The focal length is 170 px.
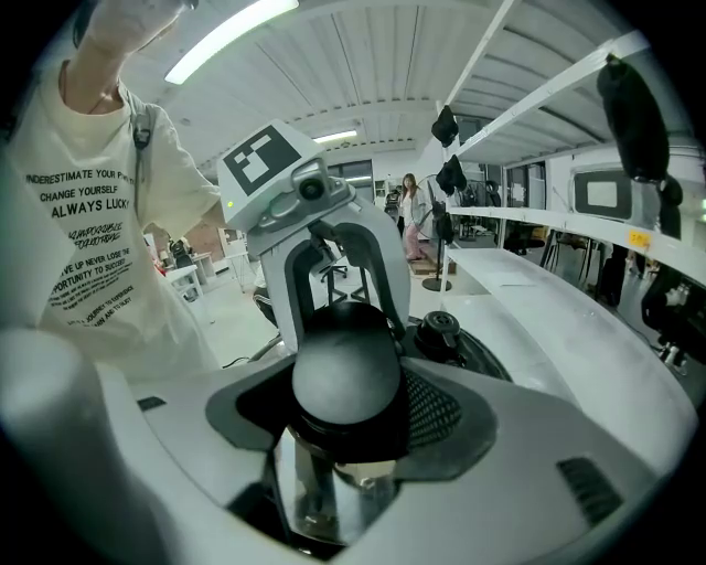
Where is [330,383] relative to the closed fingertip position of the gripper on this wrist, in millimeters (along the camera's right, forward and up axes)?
(-2, -36, 4)

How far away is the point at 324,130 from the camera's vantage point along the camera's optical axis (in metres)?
2.766

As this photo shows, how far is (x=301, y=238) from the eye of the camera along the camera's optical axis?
0.125 meters

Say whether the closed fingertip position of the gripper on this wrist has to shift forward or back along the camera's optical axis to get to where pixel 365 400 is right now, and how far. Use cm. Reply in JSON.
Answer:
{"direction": "back", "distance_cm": 4.4}

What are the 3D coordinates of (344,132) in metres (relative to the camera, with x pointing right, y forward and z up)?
(-0.084, 2.471, 2.635)

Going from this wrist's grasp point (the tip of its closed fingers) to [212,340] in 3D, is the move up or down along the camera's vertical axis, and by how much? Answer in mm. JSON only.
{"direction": "down", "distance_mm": 687}

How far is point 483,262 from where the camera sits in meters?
1.019

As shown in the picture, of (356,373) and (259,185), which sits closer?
(356,373)

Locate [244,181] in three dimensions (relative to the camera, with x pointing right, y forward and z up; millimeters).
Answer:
(-79, 104, 73)

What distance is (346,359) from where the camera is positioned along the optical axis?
8.2 centimetres

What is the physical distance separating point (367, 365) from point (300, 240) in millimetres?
99

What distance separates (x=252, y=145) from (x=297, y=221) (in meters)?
0.077

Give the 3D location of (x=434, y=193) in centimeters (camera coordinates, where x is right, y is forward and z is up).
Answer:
(104.0, 179.7, 103.6)

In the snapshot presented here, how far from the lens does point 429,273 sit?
8.602 ft

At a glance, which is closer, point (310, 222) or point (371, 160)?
point (310, 222)

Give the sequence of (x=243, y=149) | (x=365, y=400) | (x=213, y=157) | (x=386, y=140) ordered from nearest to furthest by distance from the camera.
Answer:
(x=365, y=400) < (x=243, y=149) < (x=213, y=157) < (x=386, y=140)

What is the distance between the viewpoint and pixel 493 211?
0.653 m

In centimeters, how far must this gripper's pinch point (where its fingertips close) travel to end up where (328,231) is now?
9.8

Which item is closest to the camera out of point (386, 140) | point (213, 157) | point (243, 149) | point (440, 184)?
point (243, 149)

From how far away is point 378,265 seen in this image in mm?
111

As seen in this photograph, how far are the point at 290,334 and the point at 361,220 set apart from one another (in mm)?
97

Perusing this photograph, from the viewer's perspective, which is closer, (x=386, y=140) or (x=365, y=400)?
(x=365, y=400)

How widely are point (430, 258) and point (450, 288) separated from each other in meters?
0.990

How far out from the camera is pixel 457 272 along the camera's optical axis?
2474 millimetres

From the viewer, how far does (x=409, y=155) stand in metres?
3.691

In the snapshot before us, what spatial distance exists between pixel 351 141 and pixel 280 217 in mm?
4858

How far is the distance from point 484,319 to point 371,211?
159.6 cm
